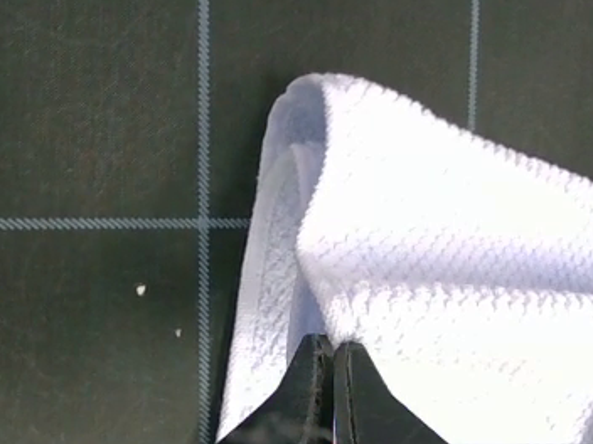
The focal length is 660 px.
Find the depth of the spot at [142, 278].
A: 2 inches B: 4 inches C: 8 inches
C: 8 inches
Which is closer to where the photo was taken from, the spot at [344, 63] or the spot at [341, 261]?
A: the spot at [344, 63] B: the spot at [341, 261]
B: the spot at [341, 261]
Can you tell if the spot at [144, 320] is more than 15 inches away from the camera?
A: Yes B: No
B: No
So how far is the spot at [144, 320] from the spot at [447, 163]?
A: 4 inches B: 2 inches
A: 4 inches
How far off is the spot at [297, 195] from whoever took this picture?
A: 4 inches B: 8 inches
B: 8 inches
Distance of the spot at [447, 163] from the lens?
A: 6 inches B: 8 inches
B: 8 inches
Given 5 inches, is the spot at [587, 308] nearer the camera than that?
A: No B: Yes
A: No
